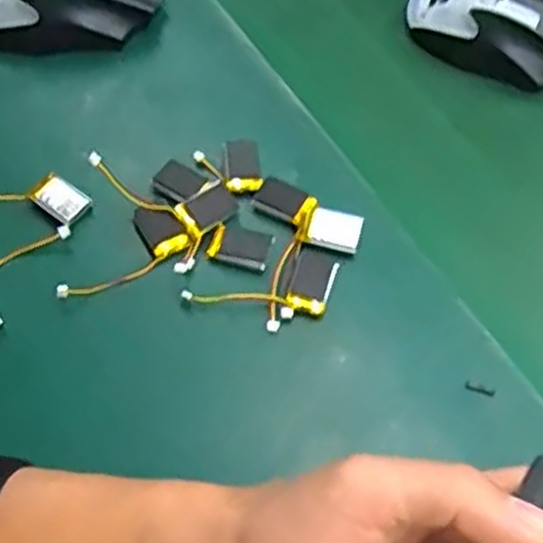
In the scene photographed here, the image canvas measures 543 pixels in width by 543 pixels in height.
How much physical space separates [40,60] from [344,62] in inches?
7.39

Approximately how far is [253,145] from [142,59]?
10.4 cm

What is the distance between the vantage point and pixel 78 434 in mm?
375

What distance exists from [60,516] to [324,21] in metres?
0.377

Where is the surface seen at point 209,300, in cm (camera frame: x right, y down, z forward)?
(-3.2, 1.5, 38.4)

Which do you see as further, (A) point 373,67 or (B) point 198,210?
(A) point 373,67

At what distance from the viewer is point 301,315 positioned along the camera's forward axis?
0.382m

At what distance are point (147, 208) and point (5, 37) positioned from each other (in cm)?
15.7

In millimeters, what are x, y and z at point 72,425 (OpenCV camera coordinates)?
(-101, 78, 376)

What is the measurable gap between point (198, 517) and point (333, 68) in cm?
32.2

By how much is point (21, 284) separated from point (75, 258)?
0.032m

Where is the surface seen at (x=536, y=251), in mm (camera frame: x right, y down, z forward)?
(147, -11, 426)

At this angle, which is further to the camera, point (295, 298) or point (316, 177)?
point (316, 177)

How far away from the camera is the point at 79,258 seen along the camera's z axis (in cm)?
40.1

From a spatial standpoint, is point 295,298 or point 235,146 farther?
point 235,146

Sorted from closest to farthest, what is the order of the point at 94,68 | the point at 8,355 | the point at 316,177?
the point at 8,355
the point at 316,177
the point at 94,68

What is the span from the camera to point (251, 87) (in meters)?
0.451

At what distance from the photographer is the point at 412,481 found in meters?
0.220

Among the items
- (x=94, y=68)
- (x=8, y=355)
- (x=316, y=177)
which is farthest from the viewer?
(x=94, y=68)

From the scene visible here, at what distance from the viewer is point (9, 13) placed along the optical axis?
46.3 centimetres

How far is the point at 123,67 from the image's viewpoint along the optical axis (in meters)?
0.472

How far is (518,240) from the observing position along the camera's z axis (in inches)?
16.82

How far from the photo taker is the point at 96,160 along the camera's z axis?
39.1cm
